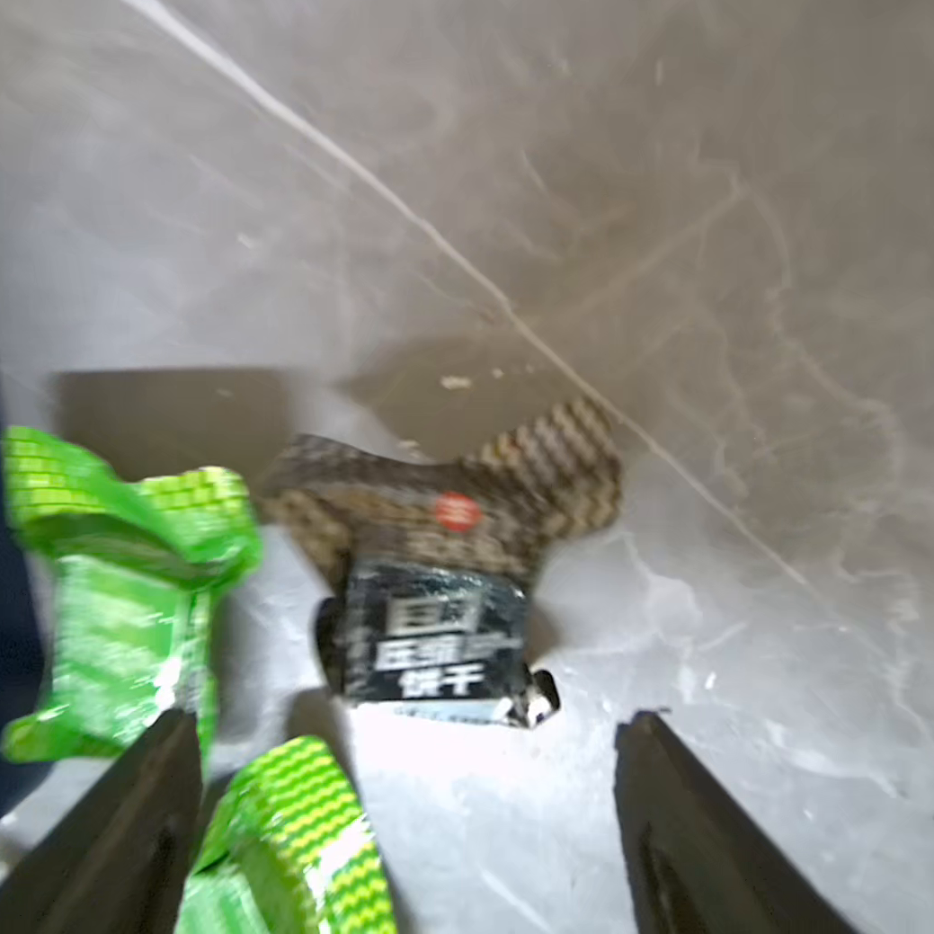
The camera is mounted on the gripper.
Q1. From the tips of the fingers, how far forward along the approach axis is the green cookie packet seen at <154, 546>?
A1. 5.2 centimetres

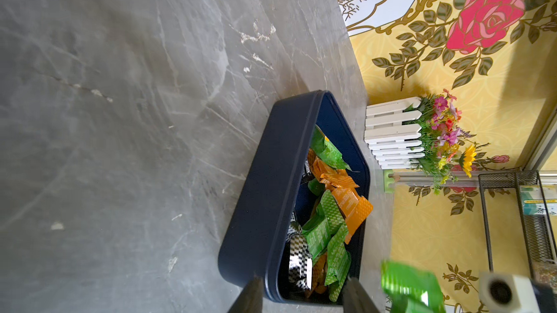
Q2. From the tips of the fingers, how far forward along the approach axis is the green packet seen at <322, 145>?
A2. 17.2 centimetres

